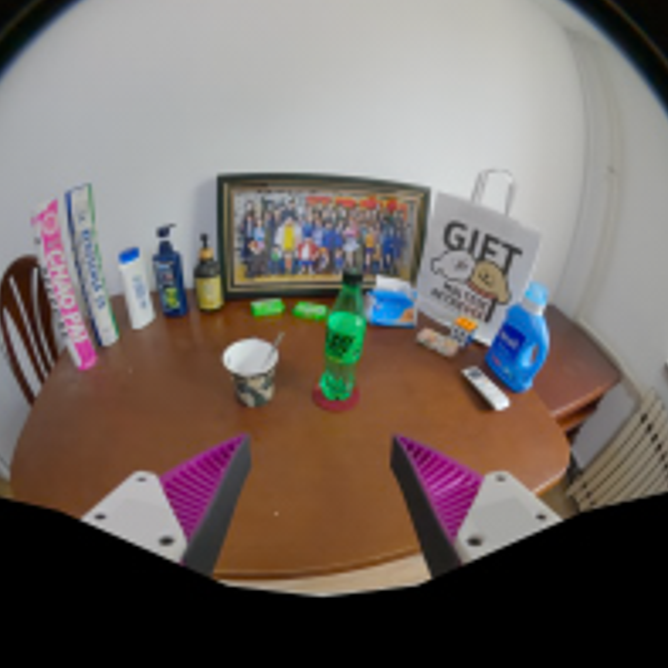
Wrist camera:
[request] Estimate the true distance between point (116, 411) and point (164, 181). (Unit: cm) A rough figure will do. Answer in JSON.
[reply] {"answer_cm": 62}
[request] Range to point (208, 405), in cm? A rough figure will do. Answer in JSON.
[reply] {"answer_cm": 50}
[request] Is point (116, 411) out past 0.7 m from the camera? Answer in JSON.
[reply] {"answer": false}
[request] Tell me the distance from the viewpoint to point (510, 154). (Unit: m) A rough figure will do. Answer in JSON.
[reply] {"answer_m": 0.79}
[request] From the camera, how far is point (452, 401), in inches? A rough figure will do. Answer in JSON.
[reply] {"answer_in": 22}
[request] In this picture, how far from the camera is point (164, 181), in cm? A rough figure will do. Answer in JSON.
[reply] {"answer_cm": 65}
